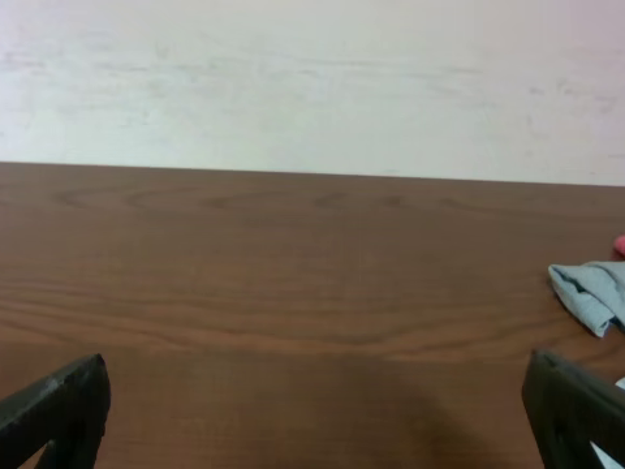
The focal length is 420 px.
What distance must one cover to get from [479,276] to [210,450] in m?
0.288

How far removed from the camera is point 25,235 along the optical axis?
1.465 feet

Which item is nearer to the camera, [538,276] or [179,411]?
[179,411]

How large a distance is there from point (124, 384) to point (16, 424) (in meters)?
0.249

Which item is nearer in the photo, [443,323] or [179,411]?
[179,411]

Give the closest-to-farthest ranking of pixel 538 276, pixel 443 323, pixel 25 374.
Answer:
pixel 25 374
pixel 443 323
pixel 538 276

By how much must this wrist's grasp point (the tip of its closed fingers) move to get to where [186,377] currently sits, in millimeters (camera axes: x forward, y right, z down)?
(204, -89, 66)

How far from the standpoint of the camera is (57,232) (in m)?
0.454

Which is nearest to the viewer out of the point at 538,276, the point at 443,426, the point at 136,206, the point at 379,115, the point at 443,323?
the point at 443,426

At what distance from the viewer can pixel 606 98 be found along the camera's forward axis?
0.547 m

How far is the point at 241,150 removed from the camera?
22.91 inches

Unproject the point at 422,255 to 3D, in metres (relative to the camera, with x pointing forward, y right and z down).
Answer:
(0.439, 0.114, 0.022)

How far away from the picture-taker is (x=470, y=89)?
54.0 centimetres

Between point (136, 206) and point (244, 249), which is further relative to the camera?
point (136, 206)

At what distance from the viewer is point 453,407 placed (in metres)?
0.285

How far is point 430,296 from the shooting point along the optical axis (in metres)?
0.383

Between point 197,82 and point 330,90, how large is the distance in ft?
0.557

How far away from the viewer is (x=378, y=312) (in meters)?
0.363

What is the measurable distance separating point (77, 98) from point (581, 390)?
2.081 ft

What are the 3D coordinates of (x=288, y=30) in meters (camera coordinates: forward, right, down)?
(0.501, -0.029, -0.243)

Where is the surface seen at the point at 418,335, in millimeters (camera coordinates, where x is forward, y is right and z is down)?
(340, 85, 81)

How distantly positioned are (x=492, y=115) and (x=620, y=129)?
18.1 centimetres

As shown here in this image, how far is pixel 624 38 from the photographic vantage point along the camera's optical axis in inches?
20.16

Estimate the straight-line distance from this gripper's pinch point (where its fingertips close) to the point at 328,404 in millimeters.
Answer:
205

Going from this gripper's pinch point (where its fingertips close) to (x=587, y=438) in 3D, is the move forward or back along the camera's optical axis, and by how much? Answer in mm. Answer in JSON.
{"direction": "back", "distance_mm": 20}

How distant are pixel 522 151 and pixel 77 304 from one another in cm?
56.8

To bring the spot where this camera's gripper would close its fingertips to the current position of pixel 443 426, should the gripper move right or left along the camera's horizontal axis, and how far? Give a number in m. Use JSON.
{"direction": "right", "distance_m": 0.084}
